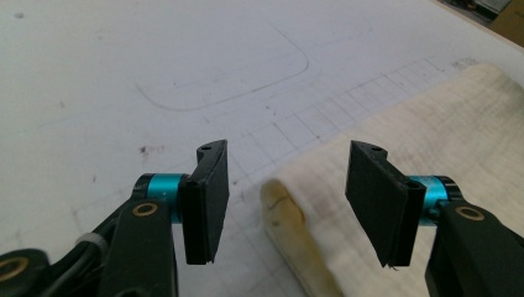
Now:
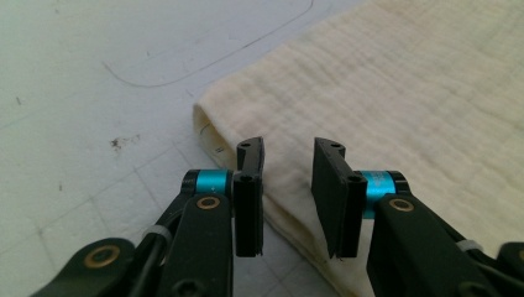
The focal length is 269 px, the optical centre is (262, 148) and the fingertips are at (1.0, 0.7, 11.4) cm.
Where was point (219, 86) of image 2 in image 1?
[231, 117]
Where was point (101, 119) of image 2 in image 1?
[132, 129]
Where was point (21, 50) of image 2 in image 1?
[67, 64]
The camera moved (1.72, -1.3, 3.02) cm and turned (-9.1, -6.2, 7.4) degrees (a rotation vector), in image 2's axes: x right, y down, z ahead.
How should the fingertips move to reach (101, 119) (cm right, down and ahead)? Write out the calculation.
Match in image 1: (132, 129)
Lens distortion: small
Corrected for the turn = (132, 129) rotated by (9.1, 6.2, -7.4) degrees = (160, 102)
Disparity in x = 160 - 101 = 59 px
Pixels from centre = 160 - 262 = -102 px
Depth = (focal length * move right - pixels from centre * move ahead) / disparity = (269 * 1.72 - (-102) * 3.02) / 59 = (462.68 - (-308.04)) / 59 = 770.72 / 59 = 13.1 cm
Right of the camera = (x - centre x) * depth / focal length = (101 - 262) * 13.1 / 269 = -7.8 cm
Down from the camera = (y - centre y) * depth / focal length = (119 - 148) * 13.1 / 269 = -1.4 cm
From the fingertips = (right, down, depth) - fingertips = (-7.8, -1.4, 13.1) - (1.0, 0.7, 11.4) = (-8.8, -2.1, 1.7) cm
If I closed now, would that point be between the fingertips? no
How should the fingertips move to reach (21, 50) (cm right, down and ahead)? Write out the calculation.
Match in image 1: (67, 64)
Lens distortion: small
Corrected for the turn = (67, 64) rotated by (9.1, 6.2, -7.4) degrees = (88, 47)
Disparity in x = 88 - 21 = 67 px
Pixels from centre = 88 - 262 = -174 px
Depth = (focal length * move right - pixels from centre * move ahead) / disparity = (269 * 1.72 - (-174) * 3.02) / 67 = (462.68 - (-525.48)) / 67 = 988.16 / 67 = 14.7 cm
Right of the camera = (x - centre x) * depth / focal length = (21 - 262) * 14.7 / 269 = -13.2 cm
Down from the camera = (y - centre y) * depth / focal length = (50 - 148) * 14.7 / 269 = -5.4 cm
From the fingertips = (right, down, depth) - fingertips = (-13.2, -5.4, 14.7) - (1.0, 0.7, 11.4) = (-14.2, -6.1, 3.3) cm
If I closed now, would that point be between the fingertips? no
